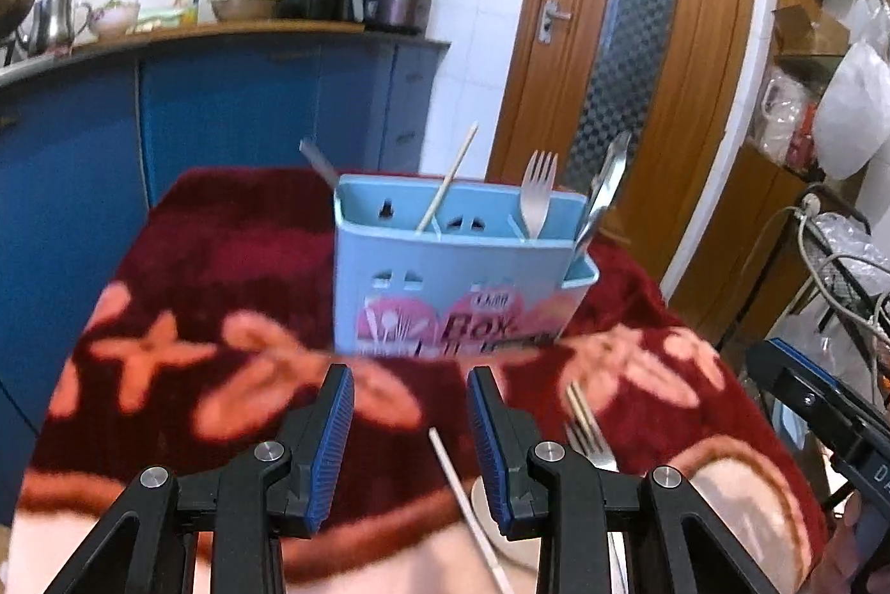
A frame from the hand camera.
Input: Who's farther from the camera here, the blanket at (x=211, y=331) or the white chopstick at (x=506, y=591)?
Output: blanket
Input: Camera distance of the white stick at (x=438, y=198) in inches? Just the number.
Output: 10.2
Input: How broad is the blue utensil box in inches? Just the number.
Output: 4.8
